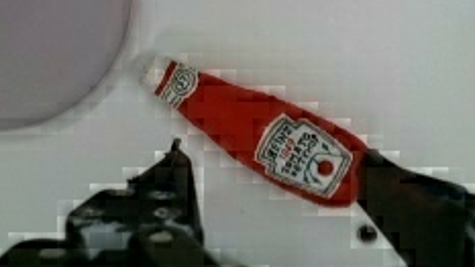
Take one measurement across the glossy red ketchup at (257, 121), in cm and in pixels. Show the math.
Physical size ≈ 5.6 cm
Opposite edges: (239, 159), (270, 97)
Apparent size = √((270 − 239)² + (159 − 97)²) = 69 px
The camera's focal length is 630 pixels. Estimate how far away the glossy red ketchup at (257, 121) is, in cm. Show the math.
Distance from the camera = focal length × physical size / apparent size = 630 × 5.6 / 69 = 51.1 cm
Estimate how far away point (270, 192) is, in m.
0.538
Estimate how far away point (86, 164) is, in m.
0.529
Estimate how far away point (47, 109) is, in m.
0.516
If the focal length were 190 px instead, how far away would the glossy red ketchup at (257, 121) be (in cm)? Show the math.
Distance from the camera = focal length × physical size / apparent size = 190 × 5.6 / 69 = 15.4 cm
